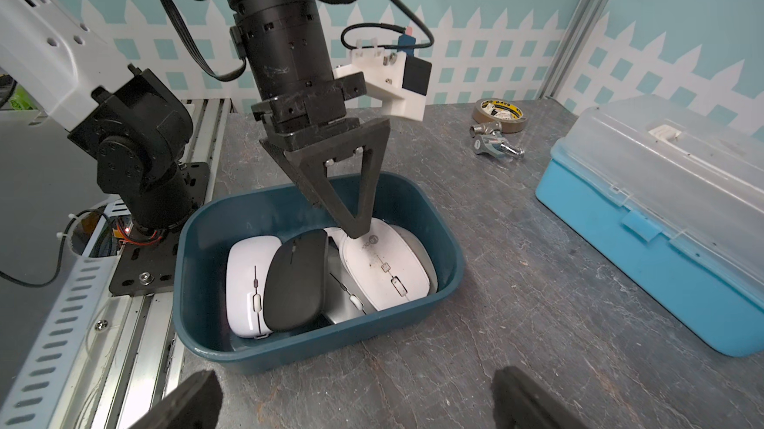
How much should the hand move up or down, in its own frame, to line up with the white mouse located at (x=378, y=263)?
The gripper should go 55 mm down.
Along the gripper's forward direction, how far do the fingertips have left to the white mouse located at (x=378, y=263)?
Around 159 mm forward.
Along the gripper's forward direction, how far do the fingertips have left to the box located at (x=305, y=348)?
Around 101 mm forward.
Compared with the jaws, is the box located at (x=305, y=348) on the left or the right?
Looks like left.
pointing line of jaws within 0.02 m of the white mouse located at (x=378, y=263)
nope
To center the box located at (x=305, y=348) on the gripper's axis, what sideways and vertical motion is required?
Shift 41 mm left and 91 mm down.
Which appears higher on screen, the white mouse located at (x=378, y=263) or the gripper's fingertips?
In the image, the white mouse located at (x=378, y=263) appears higher than the gripper's fingertips.
